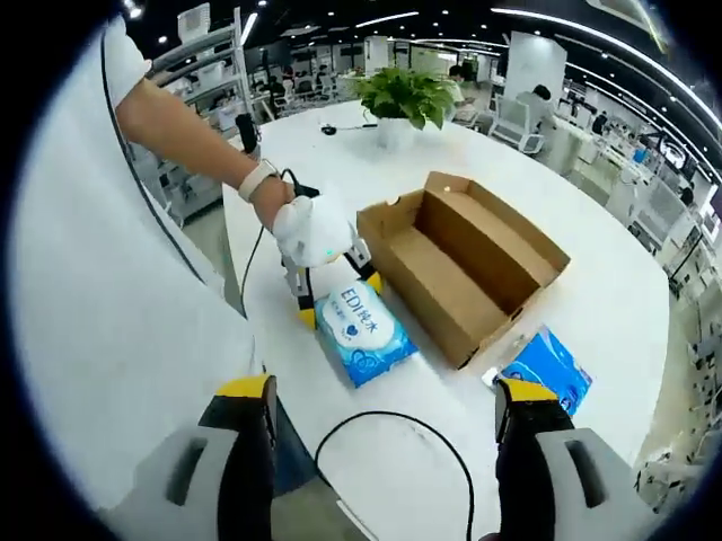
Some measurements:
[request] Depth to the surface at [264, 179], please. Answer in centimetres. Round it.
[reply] I'd estimate 27 centimeters.
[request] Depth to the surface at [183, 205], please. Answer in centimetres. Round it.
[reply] About 175 centimeters.
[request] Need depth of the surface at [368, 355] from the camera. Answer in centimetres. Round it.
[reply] About 28 centimeters.
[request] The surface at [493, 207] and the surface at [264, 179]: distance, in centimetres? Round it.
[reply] It's about 45 centimeters.
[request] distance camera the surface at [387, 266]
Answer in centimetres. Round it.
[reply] About 37 centimeters from the camera.
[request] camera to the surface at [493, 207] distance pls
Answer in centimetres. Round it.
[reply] 47 centimeters from the camera.
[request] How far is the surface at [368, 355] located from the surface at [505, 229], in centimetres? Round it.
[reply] The distance is about 36 centimeters.
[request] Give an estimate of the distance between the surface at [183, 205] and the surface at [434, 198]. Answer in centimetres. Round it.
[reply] 252 centimeters
